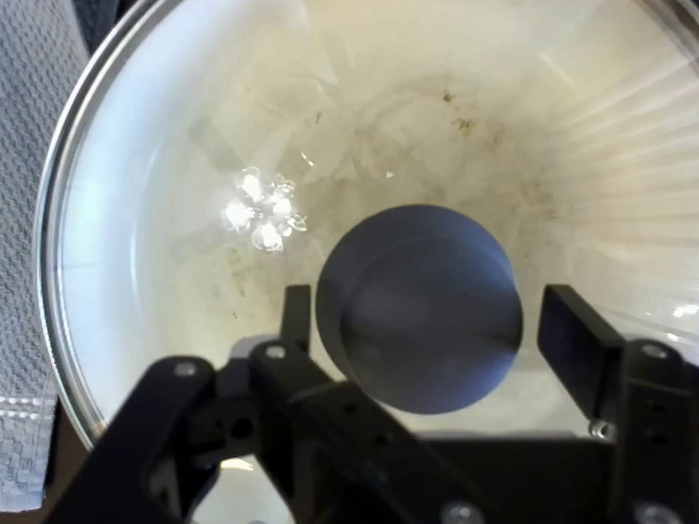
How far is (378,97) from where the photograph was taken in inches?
9.76

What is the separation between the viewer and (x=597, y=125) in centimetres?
23.8

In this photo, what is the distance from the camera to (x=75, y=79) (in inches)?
9.65

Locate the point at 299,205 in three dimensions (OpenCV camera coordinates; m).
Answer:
(-0.023, -0.026, 0.253)

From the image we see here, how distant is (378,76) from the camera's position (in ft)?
0.804

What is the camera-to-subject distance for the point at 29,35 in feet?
0.799

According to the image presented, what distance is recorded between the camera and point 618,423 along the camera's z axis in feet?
0.310

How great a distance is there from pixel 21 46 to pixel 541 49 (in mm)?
230

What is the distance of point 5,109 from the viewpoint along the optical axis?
250mm

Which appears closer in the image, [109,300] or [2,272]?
[109,300]

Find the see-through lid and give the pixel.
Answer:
[370,142]

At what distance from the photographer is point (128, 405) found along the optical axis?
0.101 metres

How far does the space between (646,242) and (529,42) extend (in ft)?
0.322

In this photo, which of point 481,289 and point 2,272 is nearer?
point 481,289

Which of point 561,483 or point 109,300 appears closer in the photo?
point 561,483

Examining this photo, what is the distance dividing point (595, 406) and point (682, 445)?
0.050m

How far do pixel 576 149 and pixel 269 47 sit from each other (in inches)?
5.49

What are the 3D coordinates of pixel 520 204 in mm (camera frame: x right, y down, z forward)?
(78, -26, 256)
